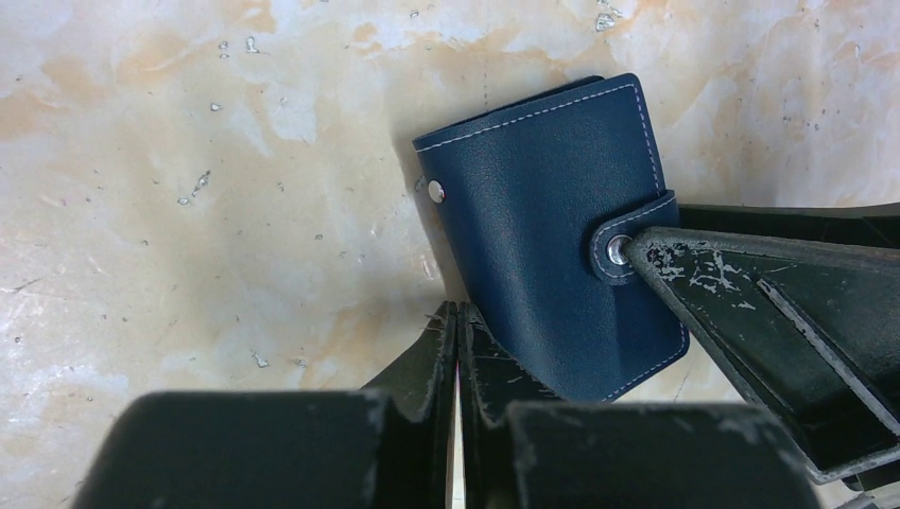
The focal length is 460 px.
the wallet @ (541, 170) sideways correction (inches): right by 1
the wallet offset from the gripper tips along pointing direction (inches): 1
